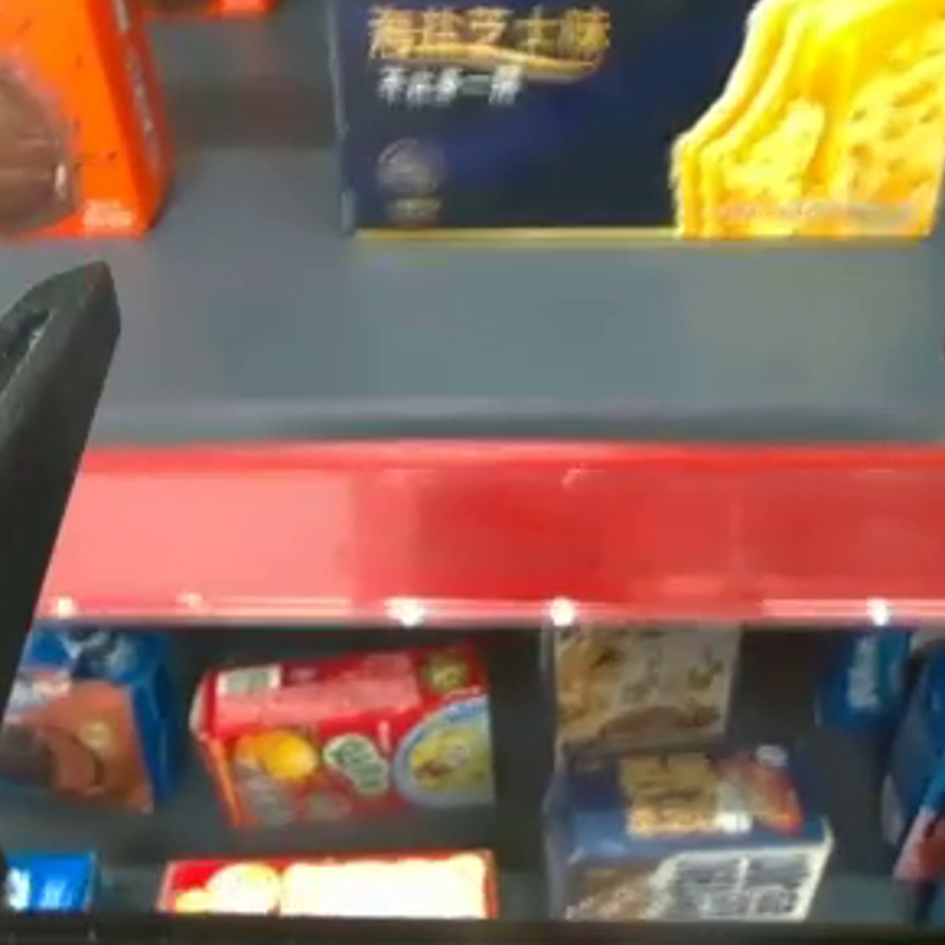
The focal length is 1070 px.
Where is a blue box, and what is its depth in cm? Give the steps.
Location: (692, 835)
Edges: (552, 839), (828, 830)
Apparent size = √((828 - 552)² + (839 - 830)²) = 276 px
Real size ≈ 11.1 cm
Distance = focal length × real size / apparent size = 1070 × 11.1 / 276 = 43.0 cm
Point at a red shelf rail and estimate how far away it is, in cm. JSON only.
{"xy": [418, 532], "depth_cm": 23.9}
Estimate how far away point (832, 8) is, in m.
0.252
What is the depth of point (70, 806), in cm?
59.5
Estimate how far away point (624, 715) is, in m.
0.606
